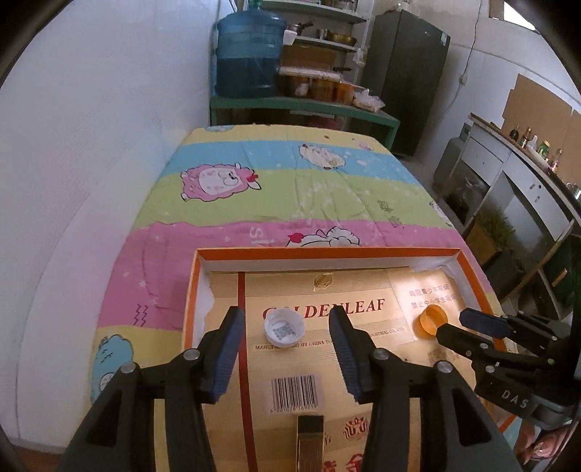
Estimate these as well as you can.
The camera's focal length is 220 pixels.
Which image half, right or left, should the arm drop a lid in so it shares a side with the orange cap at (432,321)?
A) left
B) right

B)

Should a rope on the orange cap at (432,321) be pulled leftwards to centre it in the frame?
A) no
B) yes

B)

